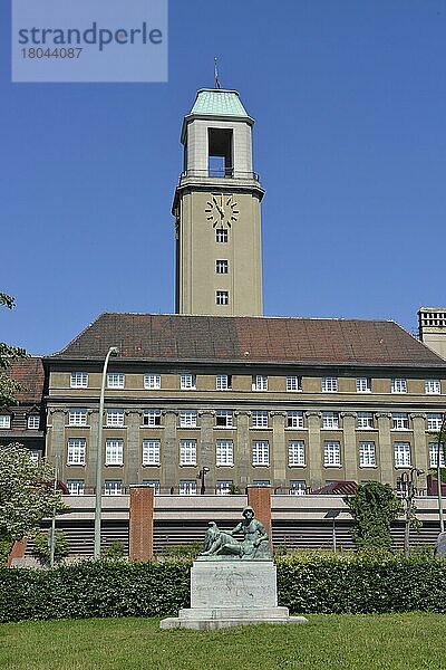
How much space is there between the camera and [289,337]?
249 feet

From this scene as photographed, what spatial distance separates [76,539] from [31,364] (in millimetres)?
31920

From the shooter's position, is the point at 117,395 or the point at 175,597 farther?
the point at 117,395

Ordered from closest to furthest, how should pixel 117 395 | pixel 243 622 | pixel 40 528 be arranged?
pixel 243 622
pixel 40 528
pixel 117 395

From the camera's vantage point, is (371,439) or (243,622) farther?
(371,439)

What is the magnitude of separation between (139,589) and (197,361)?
44914 mm

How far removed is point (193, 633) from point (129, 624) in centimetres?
270

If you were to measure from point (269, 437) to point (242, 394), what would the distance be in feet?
12.6

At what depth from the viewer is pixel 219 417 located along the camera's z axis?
7075cm

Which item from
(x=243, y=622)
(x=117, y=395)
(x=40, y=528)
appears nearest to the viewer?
(x=243, y=622)

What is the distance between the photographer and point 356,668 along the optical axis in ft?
60.7

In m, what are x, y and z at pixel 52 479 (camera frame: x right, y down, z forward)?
(-9.30, 7.89, 50.62)

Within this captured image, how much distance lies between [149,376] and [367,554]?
3725cm

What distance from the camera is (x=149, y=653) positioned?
20469mm

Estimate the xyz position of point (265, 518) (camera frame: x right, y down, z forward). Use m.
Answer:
(2.31, 9.88, 49.88)

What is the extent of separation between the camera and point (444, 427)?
6581cm

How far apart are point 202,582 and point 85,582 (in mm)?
3895

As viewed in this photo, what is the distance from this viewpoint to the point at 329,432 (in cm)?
7094

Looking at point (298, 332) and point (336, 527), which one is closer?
point (336, 527)

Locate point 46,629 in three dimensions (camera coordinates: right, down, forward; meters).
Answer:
(-4.71, 7.82, 24.66)

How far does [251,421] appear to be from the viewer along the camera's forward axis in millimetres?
70750

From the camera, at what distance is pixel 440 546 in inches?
1439

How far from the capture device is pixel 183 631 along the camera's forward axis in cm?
2358
